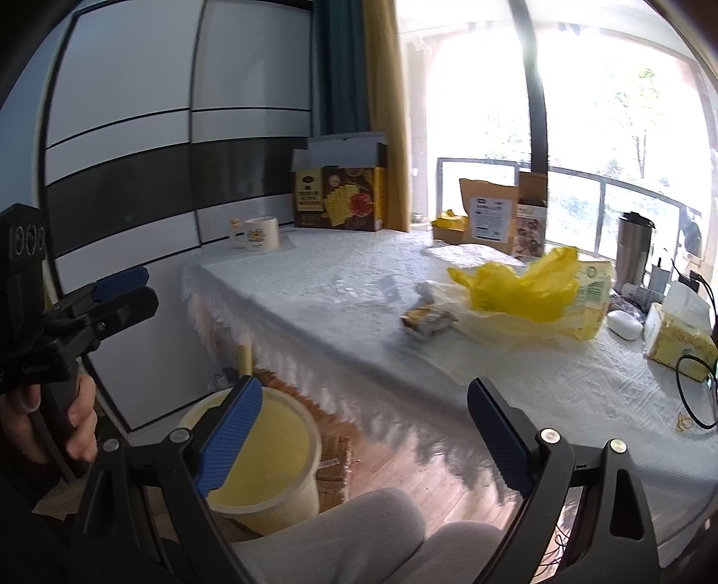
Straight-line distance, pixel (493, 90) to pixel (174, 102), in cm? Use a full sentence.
The actual distance between pixel (493, 90) and pixel (174, 102) is close to 235.1 centimeters.
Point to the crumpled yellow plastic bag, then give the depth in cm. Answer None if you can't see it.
(525, 288), 24.5 centimeters
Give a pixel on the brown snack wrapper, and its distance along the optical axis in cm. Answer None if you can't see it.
(426, 319), 28.6 centimeters
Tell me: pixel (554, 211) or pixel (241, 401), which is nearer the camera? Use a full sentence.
The nearer to the camera, of pixel (554, 211) and pixel (241, 401), is pixel (241, 401).
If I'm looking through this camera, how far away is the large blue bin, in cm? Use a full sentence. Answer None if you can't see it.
None
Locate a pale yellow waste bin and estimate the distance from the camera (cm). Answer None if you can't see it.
(269, 454), 36.6 centimeters
